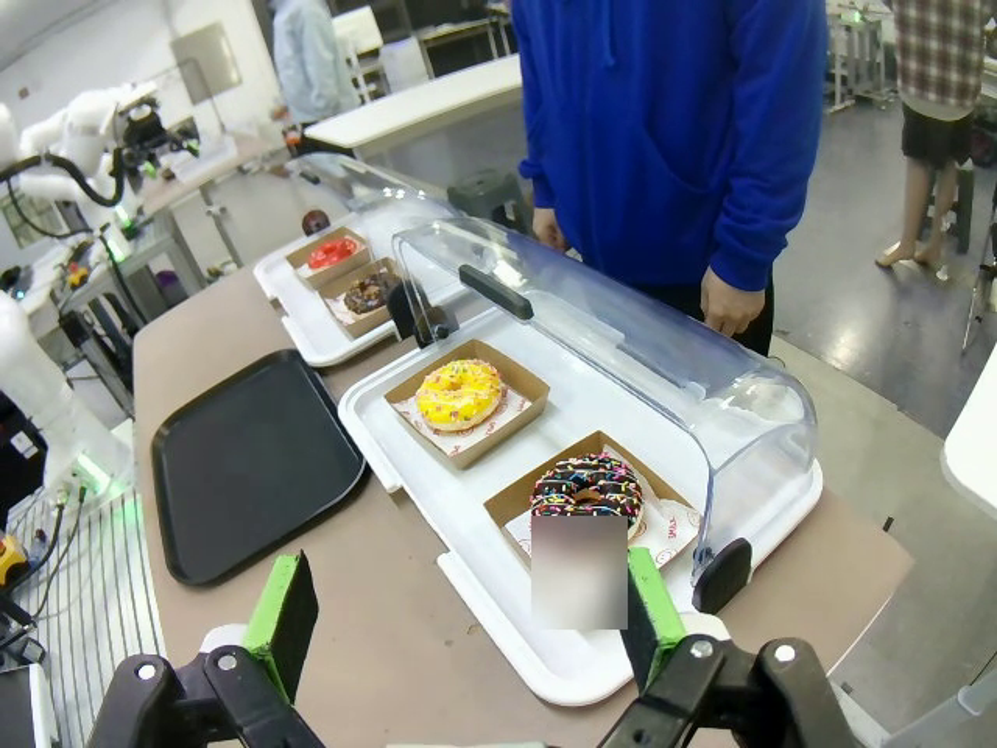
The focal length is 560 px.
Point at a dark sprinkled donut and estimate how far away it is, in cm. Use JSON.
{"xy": [589, 483], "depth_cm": 45.6}
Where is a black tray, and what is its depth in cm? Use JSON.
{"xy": [251, 458], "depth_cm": 64.2}
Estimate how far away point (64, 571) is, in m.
0.743
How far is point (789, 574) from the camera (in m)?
0.391
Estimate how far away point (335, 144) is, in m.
1.783
